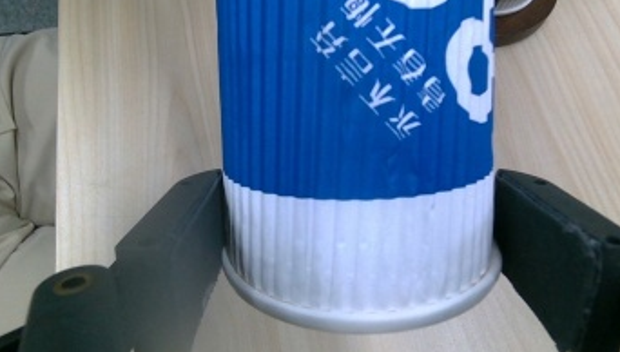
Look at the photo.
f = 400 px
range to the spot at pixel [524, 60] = 25.2 cm
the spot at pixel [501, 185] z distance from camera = 8.7 cm
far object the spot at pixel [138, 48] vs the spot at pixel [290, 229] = the spot at pixel [138, 48]
